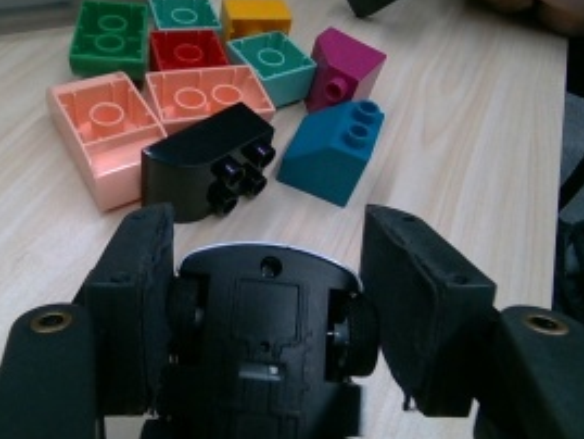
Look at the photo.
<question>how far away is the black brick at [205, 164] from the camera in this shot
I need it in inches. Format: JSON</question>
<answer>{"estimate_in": 6.3}</answer>
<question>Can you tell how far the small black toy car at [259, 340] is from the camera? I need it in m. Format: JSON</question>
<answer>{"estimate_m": 0.089}</answer>
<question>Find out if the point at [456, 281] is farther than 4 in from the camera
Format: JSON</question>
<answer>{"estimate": false}</answer>
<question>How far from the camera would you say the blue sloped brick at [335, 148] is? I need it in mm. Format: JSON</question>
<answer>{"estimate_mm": 185}</answer>
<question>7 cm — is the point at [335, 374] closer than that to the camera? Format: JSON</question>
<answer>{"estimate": false}</answer>
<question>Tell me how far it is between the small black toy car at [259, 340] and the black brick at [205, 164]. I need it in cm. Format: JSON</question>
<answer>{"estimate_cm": 8.5}</answer>
